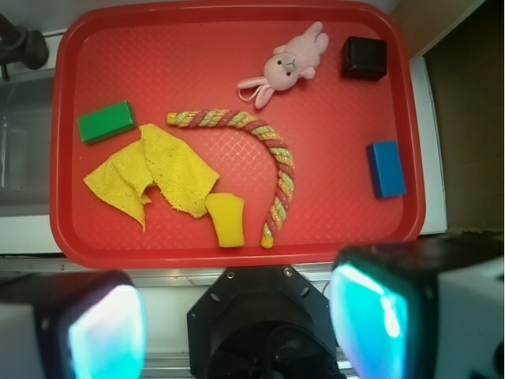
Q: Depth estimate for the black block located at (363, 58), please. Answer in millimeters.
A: Depth: 276mm.
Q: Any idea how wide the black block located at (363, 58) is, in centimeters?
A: About 5.0cm, judging by the image.
